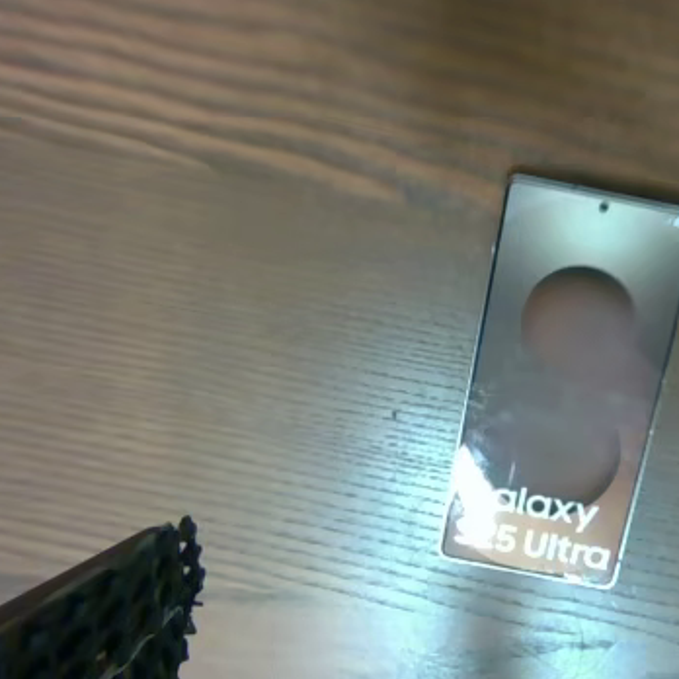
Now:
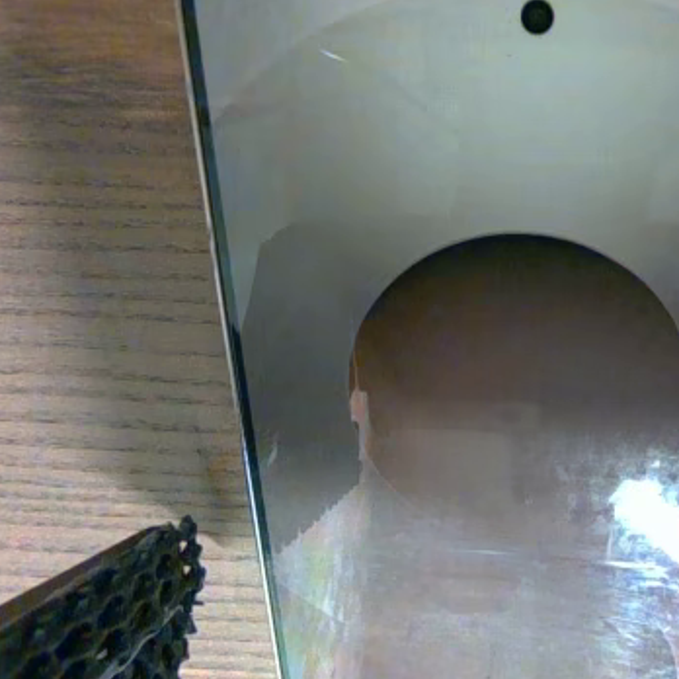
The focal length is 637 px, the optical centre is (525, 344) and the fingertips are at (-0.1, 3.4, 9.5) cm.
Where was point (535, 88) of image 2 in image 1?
[599, 227]
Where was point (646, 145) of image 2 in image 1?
[629, 248]
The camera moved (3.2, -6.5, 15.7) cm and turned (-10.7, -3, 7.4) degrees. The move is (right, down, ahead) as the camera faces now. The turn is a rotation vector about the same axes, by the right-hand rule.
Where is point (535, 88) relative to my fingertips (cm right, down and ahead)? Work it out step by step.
Same point in image 1: (599, 227)
Lens distortion: small
With the camera's turn undone = (599, 227) rotated by (10.7, 3, -7.4) degrees = (613, 85)
Shift in x = 613 - 535 = 78 px
Pixels from centre = 613 - 525 = 88 px
Depth = (focal length * move right - pixels from centre * move ahead) / shift = (637 * 3.2 - 88 * 15.7) / 78 = (2038.4 - 1381.6) / 78 = 656.8 / 78 = 8.4 cm
Right of the camera = (x - centre x) * depth / focal length = (535 - 525) * 8.4 / 637 = 0.1 cm
Down from the camera = (y - centre y) * depth / focal length = (88 - 344) * 8.4 / 637 = -3.4 cm
From the fingertips = (right, down, depth) - fingertips = (0.1, -3.4, 8.4) - (-0.1, 3.4, 9.5) = (0.2, -6.8, -1.1) cm
Would the fingertips close on that exact spot? no
